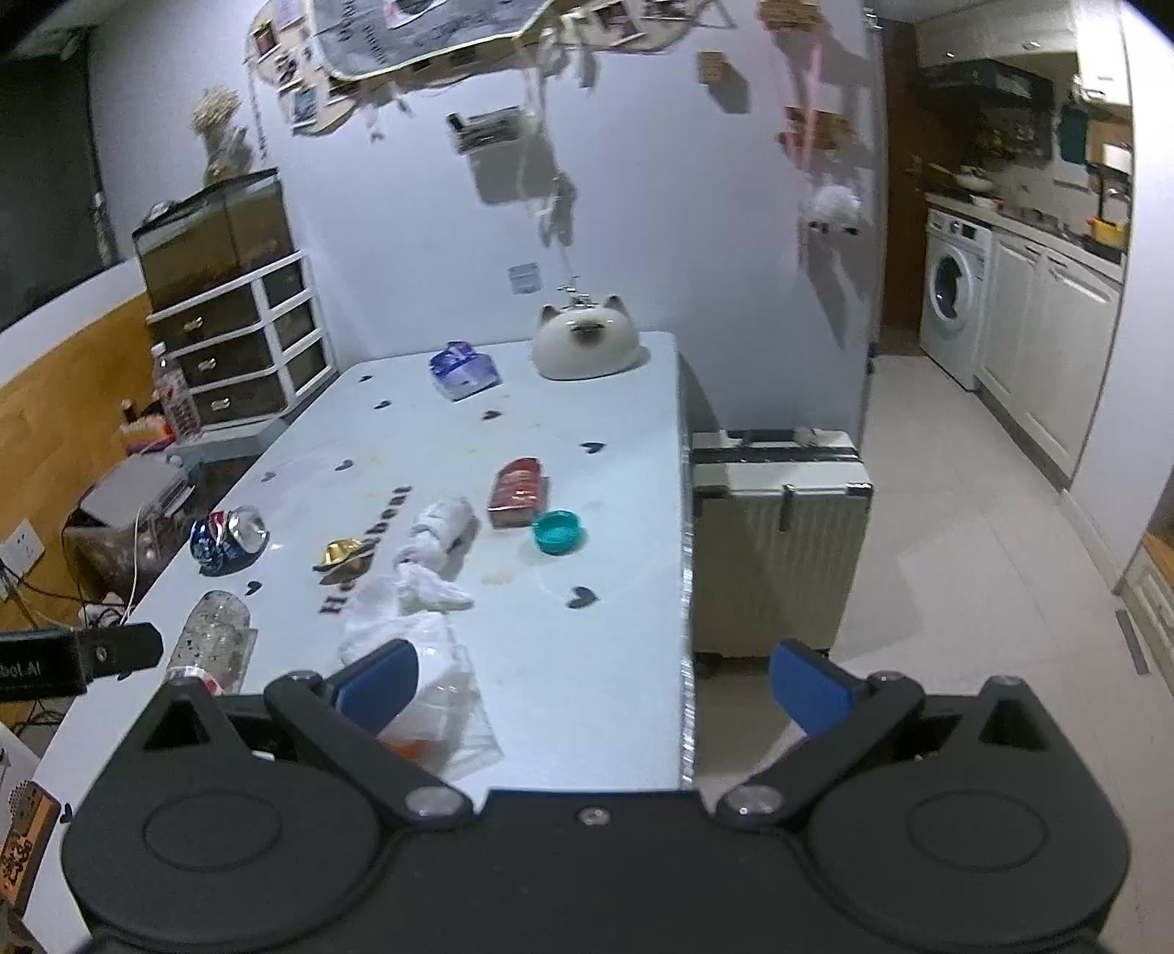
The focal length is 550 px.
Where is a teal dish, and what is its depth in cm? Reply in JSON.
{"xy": [556, 531], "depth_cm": 55.3}
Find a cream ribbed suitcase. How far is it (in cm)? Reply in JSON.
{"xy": [780, 511], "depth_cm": 94.4}
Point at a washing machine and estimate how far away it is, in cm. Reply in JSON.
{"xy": [952, 312], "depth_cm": 222.3}
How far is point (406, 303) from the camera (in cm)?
101.8
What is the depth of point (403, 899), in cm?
3.9
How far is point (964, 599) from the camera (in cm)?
128.8
